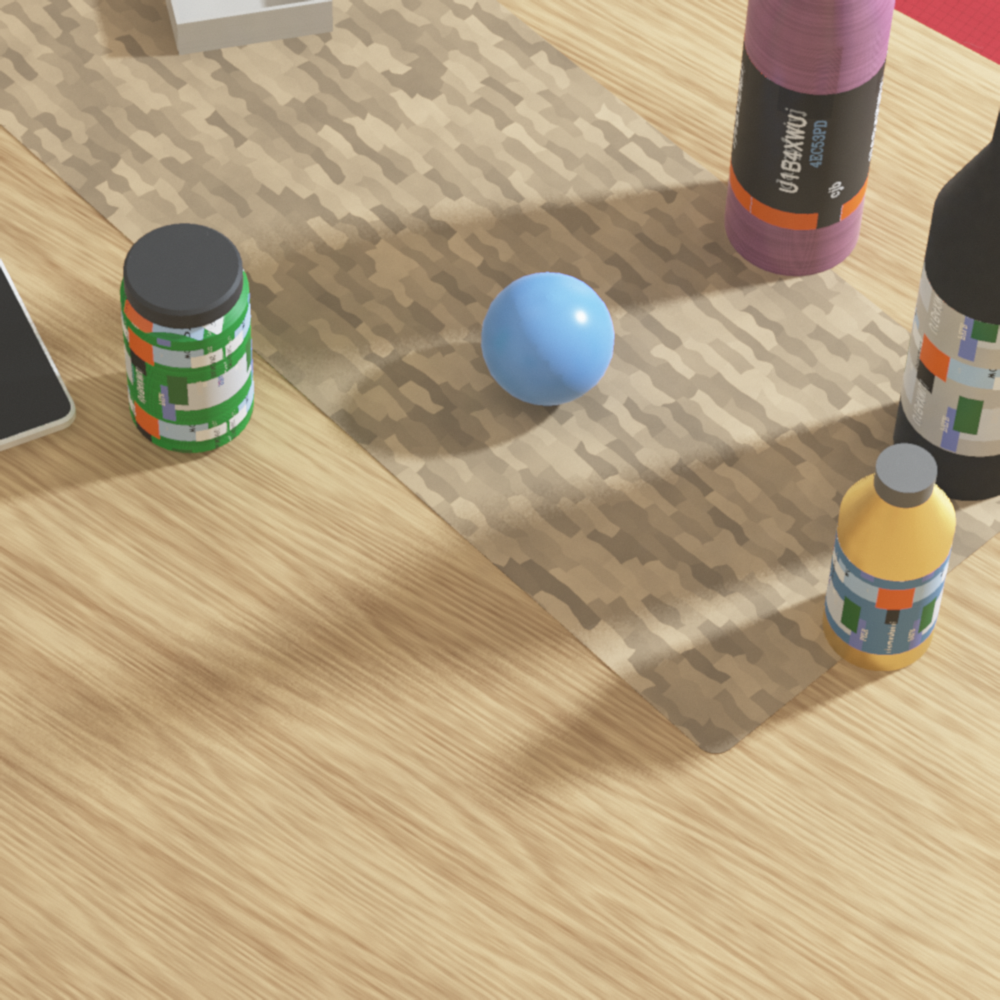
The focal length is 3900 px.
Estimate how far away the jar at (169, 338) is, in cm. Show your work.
Actual size ≈ 6.5 cm
Edges: (124, 340), (250, 335)
Apparent size = √((250 - 124)² + (340 - 335)²) = 126 px
Depth = focal length × actual size / apparent size = 3900 × 6.5 / 126 = 201.2 cm
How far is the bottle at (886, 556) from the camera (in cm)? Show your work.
Actual size ≈ 5.7 cm
Edges: (834, 547), (946, 567)
Apparent size = √((946 - 834)² + (567 - 547)²) = 114 px
Depth = focal length × actual size / apparent size = 3900 × 5.7 / 114 = 195.0 cm
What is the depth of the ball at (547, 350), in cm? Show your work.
Actual size ≈ 7.0 cm
Edges: (547, 273), (547, 405)
Apparent size = 405 - 273 = 132 px
Depth = focal length × actual size / apparent size = 3900 × 7.0 / 132 = 206.8 cm
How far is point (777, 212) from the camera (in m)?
2.12
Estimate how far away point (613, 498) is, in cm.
206.4
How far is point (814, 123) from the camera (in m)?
2.05
